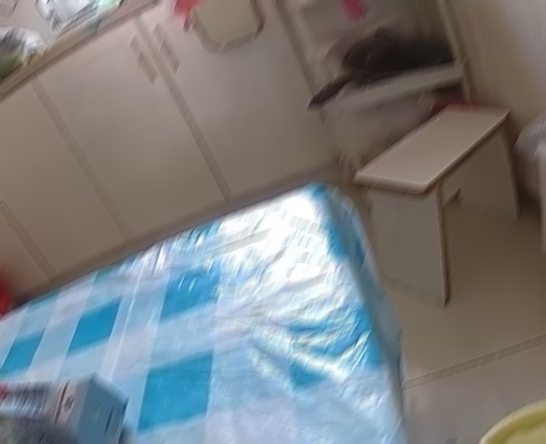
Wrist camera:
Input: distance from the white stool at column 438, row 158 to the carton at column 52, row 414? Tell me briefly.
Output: Just about 74.1 cm.
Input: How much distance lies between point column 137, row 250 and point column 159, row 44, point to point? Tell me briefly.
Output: About 69.0 cm, straight-line.
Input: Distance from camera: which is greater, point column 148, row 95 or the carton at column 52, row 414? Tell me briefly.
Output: That's point column 148, row 95.
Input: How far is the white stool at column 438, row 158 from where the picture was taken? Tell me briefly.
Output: About 77.5 cm.
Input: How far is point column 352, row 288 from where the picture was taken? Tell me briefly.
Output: Roughly 29.3 cm.
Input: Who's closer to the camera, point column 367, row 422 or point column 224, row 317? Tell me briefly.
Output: Point column 367, row 422, by the look of it.
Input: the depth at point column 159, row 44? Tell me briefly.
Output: Maybe 115.5 cm.
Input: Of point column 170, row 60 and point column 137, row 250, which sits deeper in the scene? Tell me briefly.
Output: Point column 137, row 250 lies farther out.
